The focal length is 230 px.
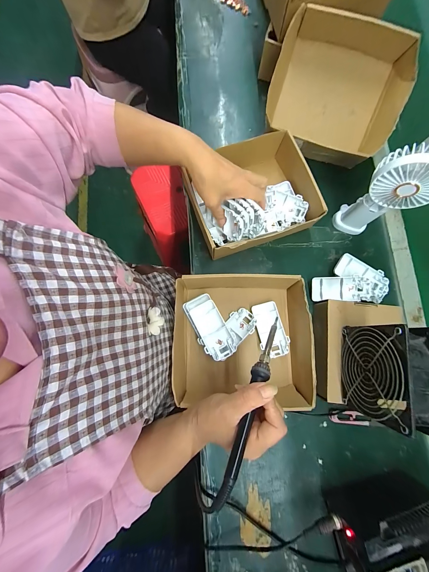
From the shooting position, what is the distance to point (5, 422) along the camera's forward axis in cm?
16.7

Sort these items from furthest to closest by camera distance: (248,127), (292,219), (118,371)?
1. (248,127)
2. (292,219)
3. (118,371)

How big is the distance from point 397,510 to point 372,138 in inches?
23.85

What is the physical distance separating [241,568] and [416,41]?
0.90 meters

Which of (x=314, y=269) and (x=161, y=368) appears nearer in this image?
(x=161, y=368)

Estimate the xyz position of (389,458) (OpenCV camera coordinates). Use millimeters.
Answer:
(303, 299, 391)

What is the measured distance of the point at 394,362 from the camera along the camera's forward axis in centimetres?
26.8

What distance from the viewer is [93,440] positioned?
0.22 metres

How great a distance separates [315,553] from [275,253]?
507mm

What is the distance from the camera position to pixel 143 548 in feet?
2.96

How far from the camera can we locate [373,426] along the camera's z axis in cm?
39.4

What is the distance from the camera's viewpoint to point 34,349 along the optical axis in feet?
0.62

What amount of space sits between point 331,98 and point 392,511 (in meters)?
0.71

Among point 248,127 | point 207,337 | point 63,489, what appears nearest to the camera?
point 63,489

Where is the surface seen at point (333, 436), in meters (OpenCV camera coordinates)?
(0.209, 0.263, 0.394)

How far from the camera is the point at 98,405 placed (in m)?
0.23

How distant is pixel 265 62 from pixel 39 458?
28.46 inches

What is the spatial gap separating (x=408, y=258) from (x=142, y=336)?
52.0 centimetres

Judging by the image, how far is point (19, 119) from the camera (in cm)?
23.0

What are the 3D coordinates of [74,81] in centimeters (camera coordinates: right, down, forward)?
(-19.1, -28.0, 30.8)

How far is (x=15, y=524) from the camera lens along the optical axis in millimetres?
169

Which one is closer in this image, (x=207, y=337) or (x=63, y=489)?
(x=63, y=489)

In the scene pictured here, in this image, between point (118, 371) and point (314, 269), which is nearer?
point (118, 371)
